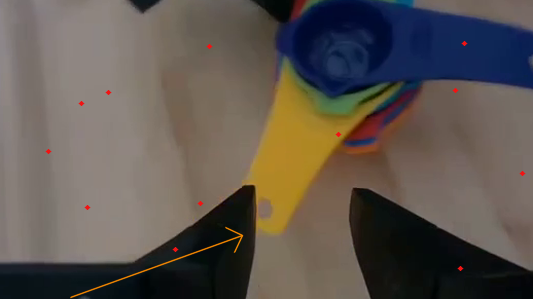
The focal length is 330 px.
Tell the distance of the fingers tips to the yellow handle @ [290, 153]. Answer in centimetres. 5.5 centimeters
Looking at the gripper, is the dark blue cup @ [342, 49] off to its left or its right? right
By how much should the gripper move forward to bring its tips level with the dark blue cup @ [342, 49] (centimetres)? 7.1 centimeters
